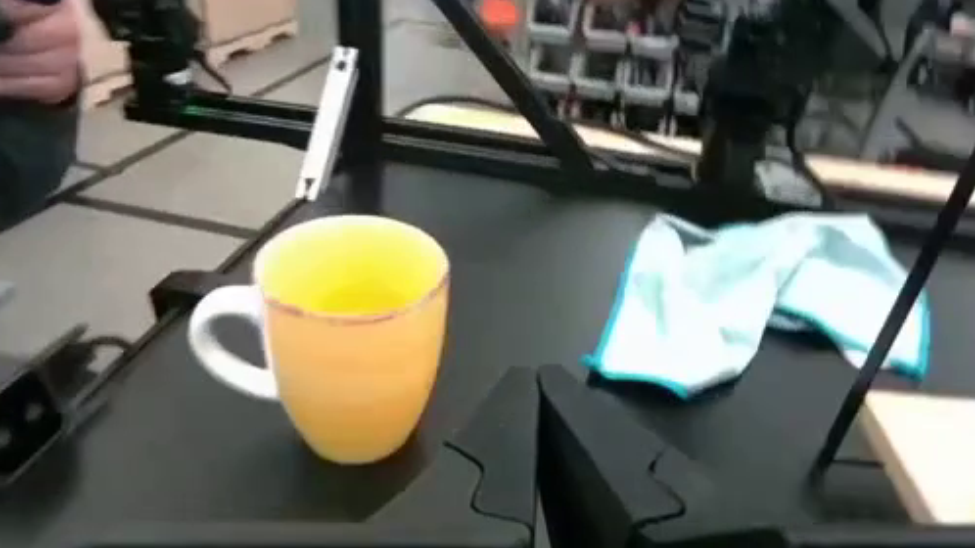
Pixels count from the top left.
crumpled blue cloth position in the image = (742, 290)
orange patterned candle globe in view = no
